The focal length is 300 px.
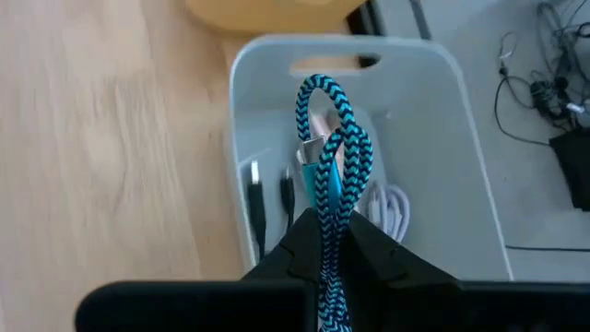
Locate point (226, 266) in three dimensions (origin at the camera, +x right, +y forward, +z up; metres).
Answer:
(-0.044, 0.187, -0.061)

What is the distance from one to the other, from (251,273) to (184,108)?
6.28 inches

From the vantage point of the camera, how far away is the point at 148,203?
0.177 m

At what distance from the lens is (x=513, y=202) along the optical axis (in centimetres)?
154.3

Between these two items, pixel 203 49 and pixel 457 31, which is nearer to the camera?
pixel 203 49

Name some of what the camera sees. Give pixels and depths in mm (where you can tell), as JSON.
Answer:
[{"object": "grey bin", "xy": [424, 148], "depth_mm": 203}, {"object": "blue-and-black braided cable", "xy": [330, 152]}]

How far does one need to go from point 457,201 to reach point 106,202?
0.209 meters

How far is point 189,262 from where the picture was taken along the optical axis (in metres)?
0.180

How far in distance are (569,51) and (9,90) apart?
9.183 feet

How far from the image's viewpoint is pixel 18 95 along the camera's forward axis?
0.534 feet

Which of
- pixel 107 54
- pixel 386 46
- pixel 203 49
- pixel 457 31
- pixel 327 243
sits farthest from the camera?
pixel 457 31

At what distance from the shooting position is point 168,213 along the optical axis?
0.180 metres

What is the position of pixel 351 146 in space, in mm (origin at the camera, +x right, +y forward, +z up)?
(16, 88, 6)

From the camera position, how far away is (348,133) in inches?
3.48

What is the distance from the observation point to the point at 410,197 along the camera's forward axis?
0.216 metres

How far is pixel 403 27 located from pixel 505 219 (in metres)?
1.620

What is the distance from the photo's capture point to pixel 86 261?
6.35 inches

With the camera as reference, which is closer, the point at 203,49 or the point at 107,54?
the point at 107,54
